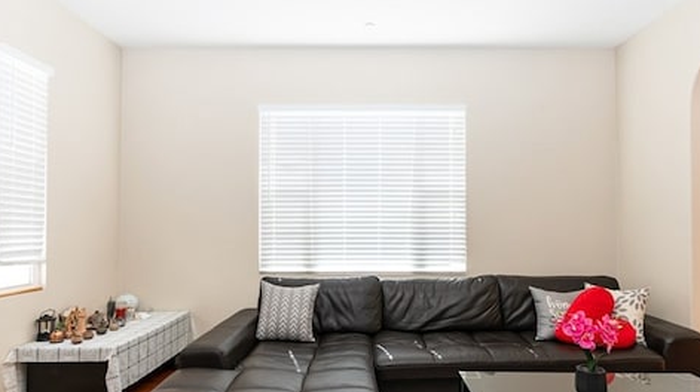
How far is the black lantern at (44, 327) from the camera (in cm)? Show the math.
Endpoints: (46, 309), (46, 341)
True span: about 21.1 cm
Span in pixels = 341 - 309 = 32 px
Focal length: about 580 px
Depth = focal length * true span / span in pixels = 580 * 21.1 / 32 = 382.4 cm
